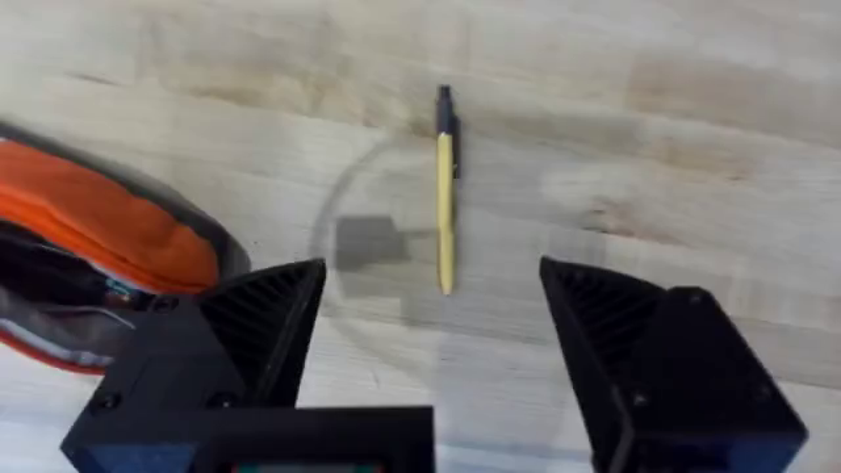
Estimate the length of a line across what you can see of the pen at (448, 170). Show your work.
Actual size ≈ 14.5 cm
Endpoints: (448, 86), (448, 293)
Apparent size = 293 - 86 = 207 px
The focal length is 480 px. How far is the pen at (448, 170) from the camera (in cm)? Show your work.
Distance = focal length · actual size / apparent size = 480 · 14.5 / 207 = 33.6 cm
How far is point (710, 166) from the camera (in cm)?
35.2
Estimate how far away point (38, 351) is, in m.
0.252
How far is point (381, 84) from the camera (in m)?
0.333
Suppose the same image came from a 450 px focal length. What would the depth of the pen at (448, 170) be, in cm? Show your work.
Distance = focal length · actual size / apparent size = 450 · 14.5 / 207 = 31.5 cm
